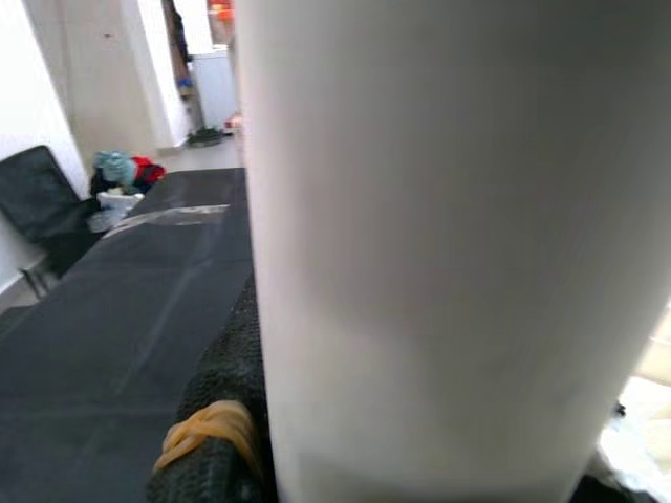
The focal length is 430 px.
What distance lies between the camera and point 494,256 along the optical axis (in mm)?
51

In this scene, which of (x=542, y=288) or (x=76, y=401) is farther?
(x=76, y=401)

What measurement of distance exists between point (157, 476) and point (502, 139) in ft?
0.23

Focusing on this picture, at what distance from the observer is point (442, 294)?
0.05 m

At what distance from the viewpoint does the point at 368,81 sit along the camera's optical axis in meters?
0.05

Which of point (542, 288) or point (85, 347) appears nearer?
point (542, 288)

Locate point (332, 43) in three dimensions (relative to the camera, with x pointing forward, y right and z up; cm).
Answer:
(4.8, 0.0, 2.3)

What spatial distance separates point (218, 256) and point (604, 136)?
49.3 cm

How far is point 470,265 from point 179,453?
0.05m

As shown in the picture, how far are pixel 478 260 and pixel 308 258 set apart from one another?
2.1 centimetres

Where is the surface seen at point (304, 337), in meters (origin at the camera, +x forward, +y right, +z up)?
(0.060, -0.004, -0.013)

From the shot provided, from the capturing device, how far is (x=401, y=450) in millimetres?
61

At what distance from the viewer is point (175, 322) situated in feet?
1.33

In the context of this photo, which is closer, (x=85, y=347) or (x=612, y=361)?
(x=612, y=361)

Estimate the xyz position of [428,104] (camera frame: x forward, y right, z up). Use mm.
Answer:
(47, 10, 16)

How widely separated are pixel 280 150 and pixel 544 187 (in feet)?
0.11

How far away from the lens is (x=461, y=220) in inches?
1.99

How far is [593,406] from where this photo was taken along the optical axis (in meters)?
0.06

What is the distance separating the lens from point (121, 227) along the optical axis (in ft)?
1.95

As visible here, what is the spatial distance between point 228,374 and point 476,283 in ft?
0.14

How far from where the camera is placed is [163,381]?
342 millimetres
